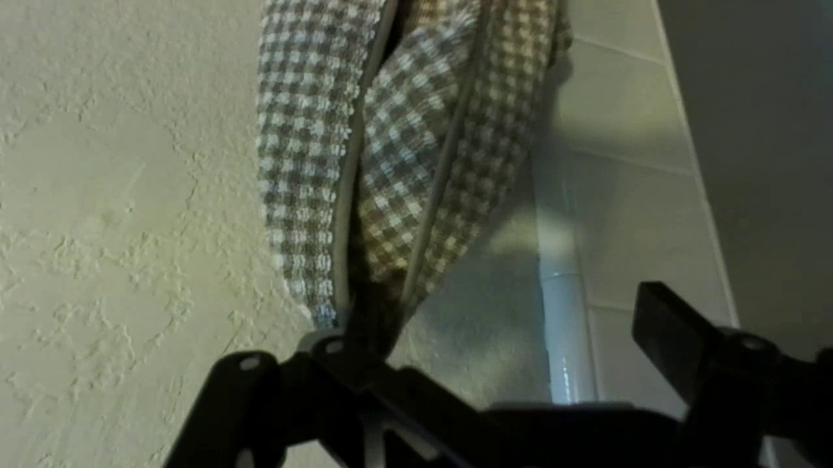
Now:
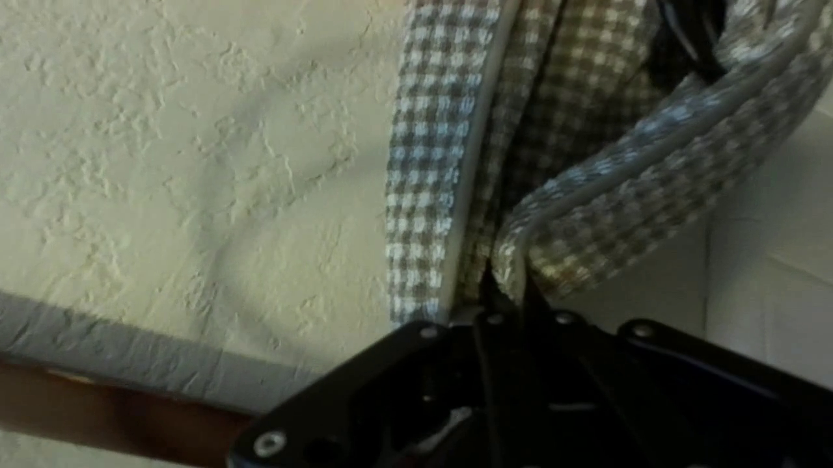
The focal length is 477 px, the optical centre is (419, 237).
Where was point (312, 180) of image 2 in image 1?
[152, 340]
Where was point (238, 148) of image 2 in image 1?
[78, 328]
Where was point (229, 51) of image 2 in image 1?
[64, 243]
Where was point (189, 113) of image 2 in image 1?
[30, 308]
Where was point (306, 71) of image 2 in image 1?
[138, 244]
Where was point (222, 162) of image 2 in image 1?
[64, 345]
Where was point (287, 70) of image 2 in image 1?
[120, 247]
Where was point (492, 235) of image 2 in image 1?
moved
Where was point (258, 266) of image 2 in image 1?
[105, 433]
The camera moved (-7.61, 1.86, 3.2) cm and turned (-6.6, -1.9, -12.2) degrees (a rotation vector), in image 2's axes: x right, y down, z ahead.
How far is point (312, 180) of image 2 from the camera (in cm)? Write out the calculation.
Match in image 1: (152, 340)
Lens distortion: small
With the camera's turn undone = (152, 340) rotated by (6.6, 1.9, 12.2) degrees = (166, 228)
Parallax in x = 166 - 312 = -146 px
Pixels from centre = 166 - 419 = -253 px
Depth = (focal length · move right - pixels from centre · move ahead) / parallax = (477 · (-7.61) - (-253) · 3.2) / (-146) = (-3629.97 - (-809.6)) / (-146) = -2820.37 / (-146) = 19.3 cm
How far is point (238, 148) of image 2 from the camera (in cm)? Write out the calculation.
Match in image 1: (78, 328)
Lens distortion: small
With the camera's turn undone = (78, 328) rotated by (6.6, 1.9, 12.2) degrees = (98, 201)
Parallax in x = 98 - 238 = -140 px
Pixels from centre = 98 - 419 = -321 px
Depth = (focal length · move right - pixels from centre · move ahead) / parallax = (477 · (-7.61) - (-321) · 3.2) / (-140) = (-3629.97 - (-1027.2)) / (-140) = -2602.77 / (-140) = 18.6 cm
